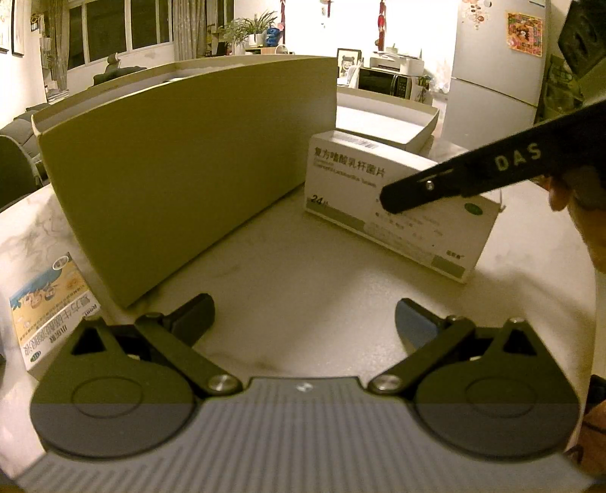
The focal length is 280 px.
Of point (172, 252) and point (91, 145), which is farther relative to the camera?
point (172, 252)

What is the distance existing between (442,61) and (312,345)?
7.084 ft

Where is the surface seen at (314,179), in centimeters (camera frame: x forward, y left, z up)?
(20.3, -0.7, 4.0)

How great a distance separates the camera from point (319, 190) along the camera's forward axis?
0.204m

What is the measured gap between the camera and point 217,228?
0.613 feet

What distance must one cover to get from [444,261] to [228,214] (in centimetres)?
14.7

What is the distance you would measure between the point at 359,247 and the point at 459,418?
0.507 feet

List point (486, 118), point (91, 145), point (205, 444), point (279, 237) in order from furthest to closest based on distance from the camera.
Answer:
point (486, 118) > point (279, 237) > point (91, 145) > point (205, 444)

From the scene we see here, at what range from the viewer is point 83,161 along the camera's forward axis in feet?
0.307

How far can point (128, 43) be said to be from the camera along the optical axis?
115.91 inches

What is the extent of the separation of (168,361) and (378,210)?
0.152 m

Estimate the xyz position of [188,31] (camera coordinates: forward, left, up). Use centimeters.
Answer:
(331.3, 185.1, 320.3)

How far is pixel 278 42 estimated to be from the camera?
2600 mm

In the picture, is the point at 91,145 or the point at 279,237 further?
the point at 279,237

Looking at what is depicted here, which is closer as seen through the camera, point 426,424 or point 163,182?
point 426,424

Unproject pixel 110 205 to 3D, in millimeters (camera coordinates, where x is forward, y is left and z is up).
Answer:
(114, 95, 14)

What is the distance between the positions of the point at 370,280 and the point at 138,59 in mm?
4811

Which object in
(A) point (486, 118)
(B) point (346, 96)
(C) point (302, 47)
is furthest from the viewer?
(C) point (302, 47)

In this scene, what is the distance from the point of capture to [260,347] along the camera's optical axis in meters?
0.134

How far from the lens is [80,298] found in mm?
124

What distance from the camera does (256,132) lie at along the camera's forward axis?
181 mm

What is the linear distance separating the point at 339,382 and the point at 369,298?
102 mm

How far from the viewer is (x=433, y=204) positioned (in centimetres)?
15.5
